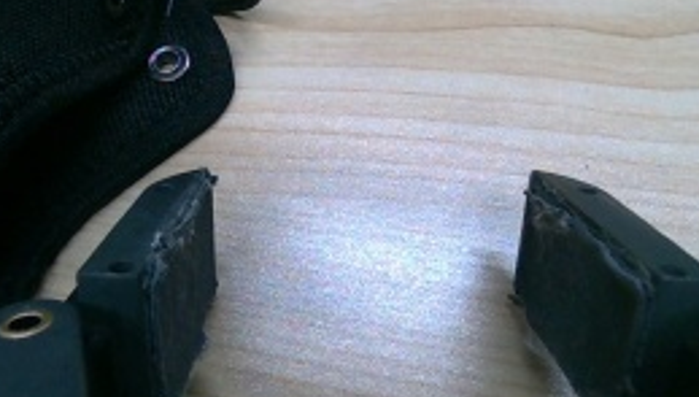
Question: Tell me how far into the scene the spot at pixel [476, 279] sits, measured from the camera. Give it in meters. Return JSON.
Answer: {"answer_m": 0.114}

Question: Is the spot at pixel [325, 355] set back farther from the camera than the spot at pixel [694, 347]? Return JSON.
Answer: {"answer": true}

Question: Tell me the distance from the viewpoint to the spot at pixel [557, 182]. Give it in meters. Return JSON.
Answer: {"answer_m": 0.092}

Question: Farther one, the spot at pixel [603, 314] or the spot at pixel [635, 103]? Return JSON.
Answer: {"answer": "spot at pixel [635, 103]"}

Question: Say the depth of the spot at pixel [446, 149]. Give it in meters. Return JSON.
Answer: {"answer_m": 0.127}

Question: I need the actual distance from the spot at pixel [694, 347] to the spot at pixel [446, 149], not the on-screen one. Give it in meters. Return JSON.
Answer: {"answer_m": 0.067}

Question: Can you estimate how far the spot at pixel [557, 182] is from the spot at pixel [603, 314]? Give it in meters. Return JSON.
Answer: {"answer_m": 0.024}

